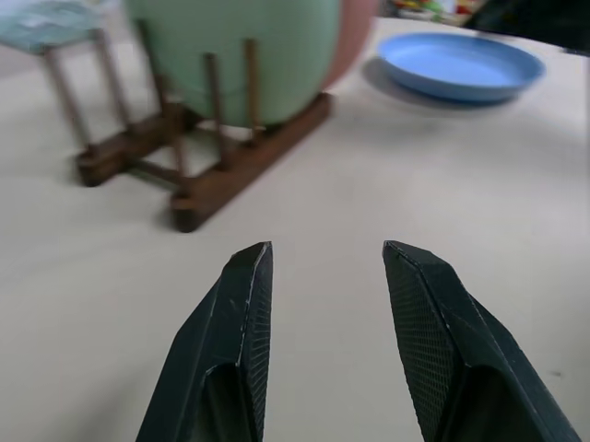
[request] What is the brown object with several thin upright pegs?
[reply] A dish rack
[request] Nearer to camera: the rack at 222,176, or the point at 407,46? Reply in plain English.
[reply] From the camera's viewpoint, the closer of the rack at 222,176 and the point at 407,46 is the rack at 222,176.
[request] So how far away from us is the point at 477,311 in this picture? No need to be exact. Reply in plain English.
[reply] The picture puts the point at 477,311 at a depth of 0.07 meters.
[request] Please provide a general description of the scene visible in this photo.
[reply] The photo shows a pale, plain surface viewed from behind two dark gripper fingers. A brown rack with upright pegs holds rounded green and pink items at the upper left, and a blue plate lies at the upper right. The background is blurred.
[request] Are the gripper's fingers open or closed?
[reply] Open
[request] Estimate depth: the point at 189,350. No need to be exact. Reply in plain English.
[reply] The camera is separated from the point at 189,350 by 0.07 meters.
